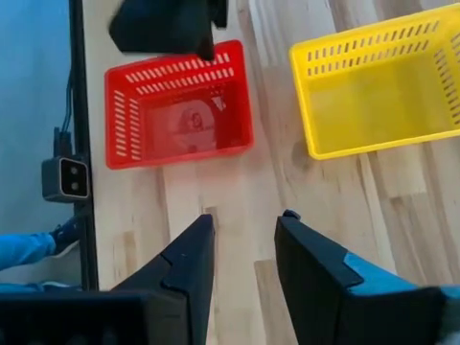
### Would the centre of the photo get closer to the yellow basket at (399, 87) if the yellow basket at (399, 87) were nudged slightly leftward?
yes

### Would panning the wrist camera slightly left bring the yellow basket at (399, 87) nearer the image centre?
no

